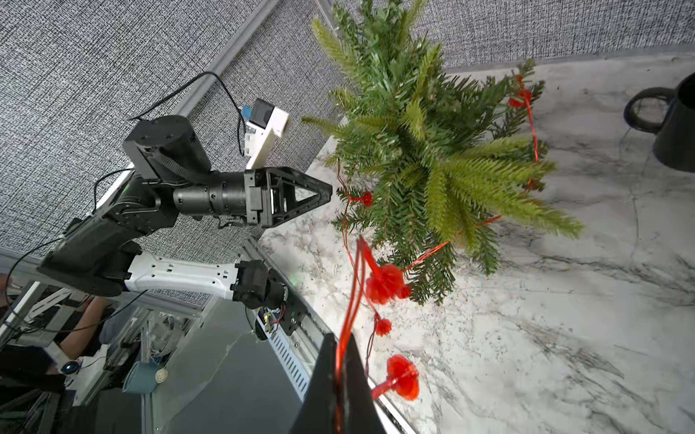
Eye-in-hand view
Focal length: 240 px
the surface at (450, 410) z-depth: 349 mm
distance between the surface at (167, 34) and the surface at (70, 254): 533 mm
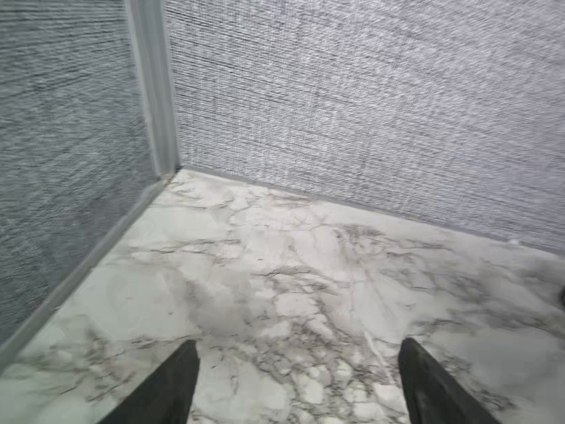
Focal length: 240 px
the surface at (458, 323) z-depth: 335 mm
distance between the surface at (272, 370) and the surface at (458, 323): 282 mm
